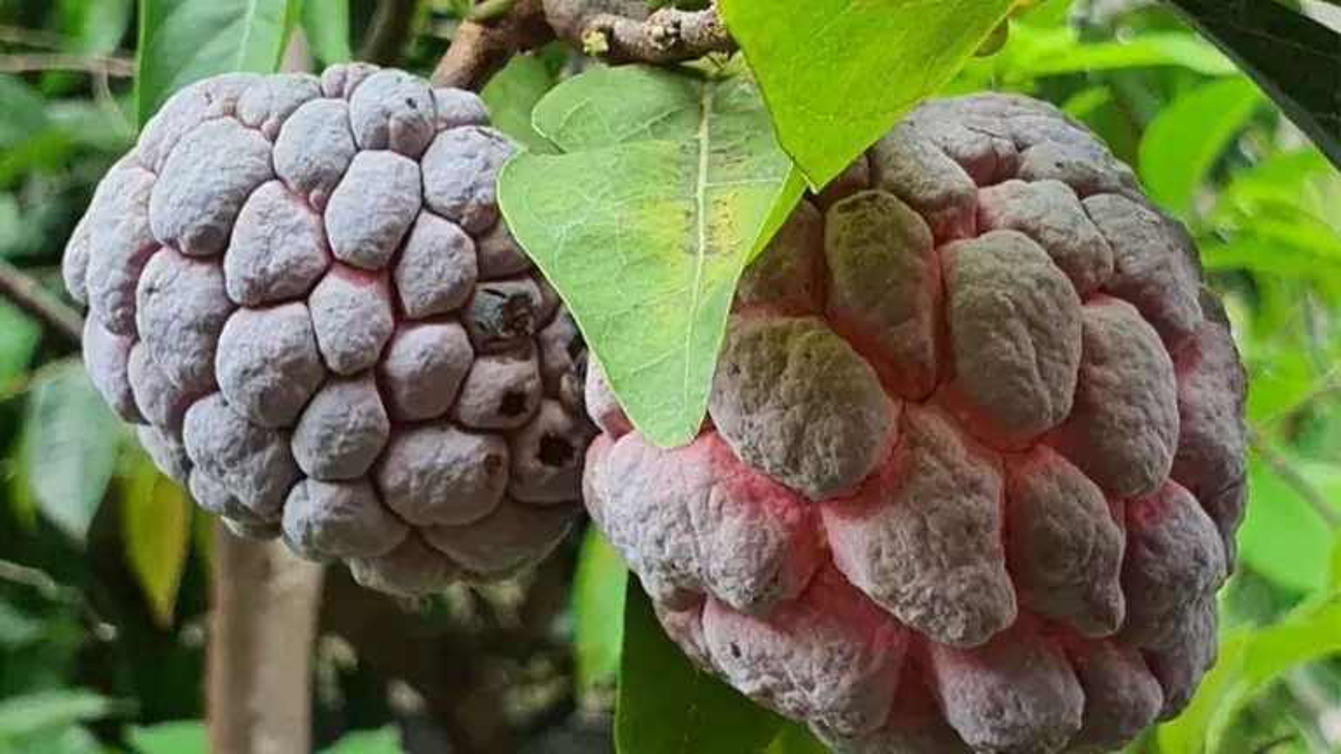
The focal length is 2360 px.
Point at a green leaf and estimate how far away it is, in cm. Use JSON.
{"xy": [652, 224], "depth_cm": 30.3}
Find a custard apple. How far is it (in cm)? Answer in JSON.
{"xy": [336, 325], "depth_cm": 33.4}
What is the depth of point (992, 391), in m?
0.304
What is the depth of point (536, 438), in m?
0.346
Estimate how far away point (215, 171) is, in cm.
34.4
